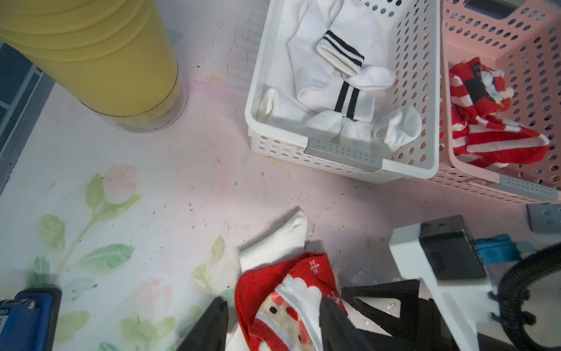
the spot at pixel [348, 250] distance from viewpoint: 26.3 centimetres
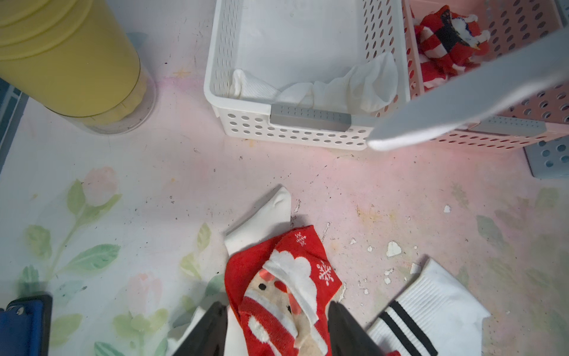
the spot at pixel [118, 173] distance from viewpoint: 24.5 centimetres
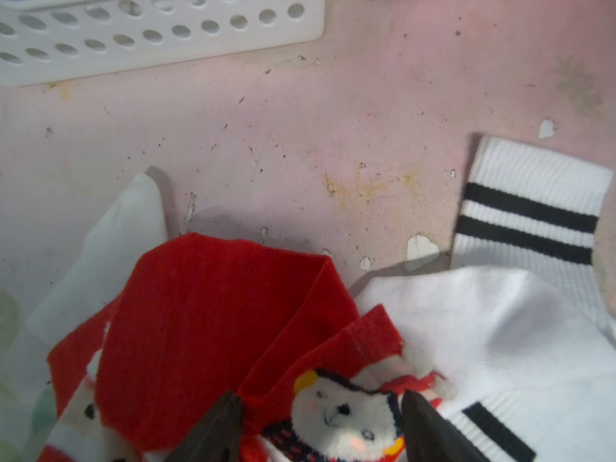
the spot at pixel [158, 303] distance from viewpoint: 11.0 centimetres
